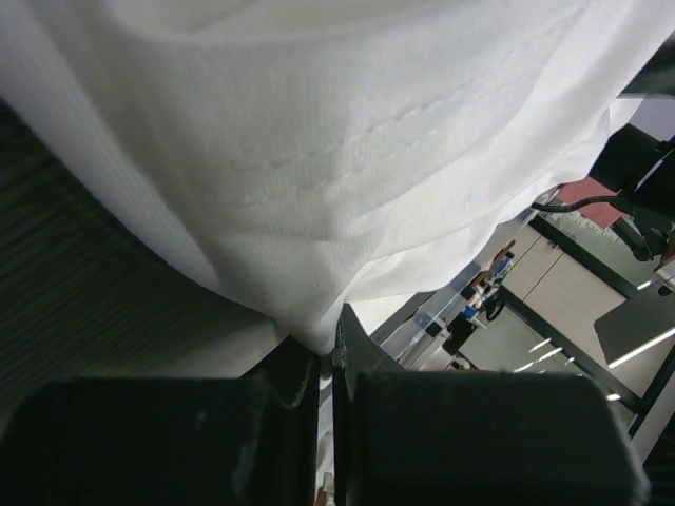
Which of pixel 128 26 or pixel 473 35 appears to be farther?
pixel 473 35

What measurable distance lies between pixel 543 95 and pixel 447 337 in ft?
3.375

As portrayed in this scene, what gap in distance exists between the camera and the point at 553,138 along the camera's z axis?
0.357 feet

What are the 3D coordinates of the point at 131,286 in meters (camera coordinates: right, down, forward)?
(-0.034, 0.005, 0.068)

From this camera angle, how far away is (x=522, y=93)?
3.46 inches

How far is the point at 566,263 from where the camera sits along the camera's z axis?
4.073 metres

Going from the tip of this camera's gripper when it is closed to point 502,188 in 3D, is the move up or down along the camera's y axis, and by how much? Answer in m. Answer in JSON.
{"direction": "up", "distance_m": 0.037}

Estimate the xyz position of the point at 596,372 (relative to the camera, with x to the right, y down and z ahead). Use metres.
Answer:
(2.430, 1.107, 3.862)

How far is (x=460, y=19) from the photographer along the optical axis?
6.5cm

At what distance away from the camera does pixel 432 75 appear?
7.0 cm

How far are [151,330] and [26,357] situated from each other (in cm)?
2.3

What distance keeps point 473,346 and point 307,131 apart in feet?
14.377

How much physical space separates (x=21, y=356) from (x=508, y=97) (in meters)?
0.099

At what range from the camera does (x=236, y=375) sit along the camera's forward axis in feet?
0.465

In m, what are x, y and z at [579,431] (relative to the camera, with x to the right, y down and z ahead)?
(0.019, 0.014, 0.032)

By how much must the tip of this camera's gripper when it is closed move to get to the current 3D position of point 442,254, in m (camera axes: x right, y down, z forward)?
(0.043, -0.018, 0.009)

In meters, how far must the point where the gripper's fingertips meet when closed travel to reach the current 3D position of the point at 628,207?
0.405

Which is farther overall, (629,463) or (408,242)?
(408,242)

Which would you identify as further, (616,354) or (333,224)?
(616,354)

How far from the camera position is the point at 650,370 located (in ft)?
12.660

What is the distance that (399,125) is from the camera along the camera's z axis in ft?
0.240

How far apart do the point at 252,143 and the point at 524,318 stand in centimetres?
446.4

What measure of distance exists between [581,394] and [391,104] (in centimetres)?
5.2

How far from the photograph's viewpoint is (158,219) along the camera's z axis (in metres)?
0.061

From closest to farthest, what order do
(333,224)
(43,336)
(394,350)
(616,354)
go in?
(43,336) → (333,224) → (394,350) → (616,354)

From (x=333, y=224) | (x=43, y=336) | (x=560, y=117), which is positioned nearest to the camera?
(x=43, y=336)

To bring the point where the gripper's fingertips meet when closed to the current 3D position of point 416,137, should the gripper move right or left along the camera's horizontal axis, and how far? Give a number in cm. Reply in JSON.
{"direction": "right", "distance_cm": 1.8}
